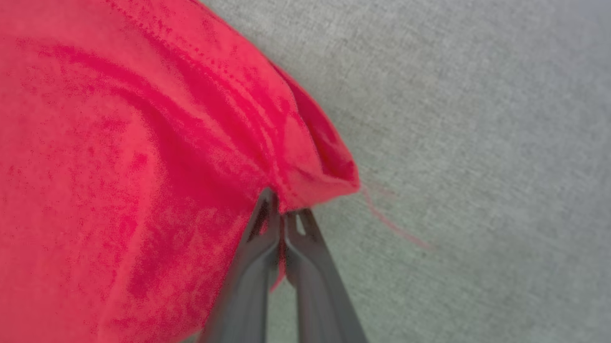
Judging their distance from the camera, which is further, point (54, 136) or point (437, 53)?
point (437, 53)

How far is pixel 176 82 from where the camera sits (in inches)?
4.42

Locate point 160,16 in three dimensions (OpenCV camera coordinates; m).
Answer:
(-0.055, -0.060, 0.112)

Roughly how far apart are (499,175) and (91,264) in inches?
6.71

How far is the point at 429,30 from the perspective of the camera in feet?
0.428

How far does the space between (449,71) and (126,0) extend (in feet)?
0.432

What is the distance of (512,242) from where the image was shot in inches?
5.38

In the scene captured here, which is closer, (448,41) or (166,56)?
(166,56)

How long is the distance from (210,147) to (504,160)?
0.123 meters

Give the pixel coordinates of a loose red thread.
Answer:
(394, 227)

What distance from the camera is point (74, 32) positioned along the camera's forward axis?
4.20 inches

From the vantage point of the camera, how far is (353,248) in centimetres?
12.4

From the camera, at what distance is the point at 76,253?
0.109 meters

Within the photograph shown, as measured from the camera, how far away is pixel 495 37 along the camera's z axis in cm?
13.7

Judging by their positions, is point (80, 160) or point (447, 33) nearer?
point (80, 160)

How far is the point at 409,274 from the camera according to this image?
129 millimetres

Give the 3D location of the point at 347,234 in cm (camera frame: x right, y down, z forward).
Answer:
(1.7, 2.5, 12.3)

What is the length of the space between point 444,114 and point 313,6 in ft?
0.226
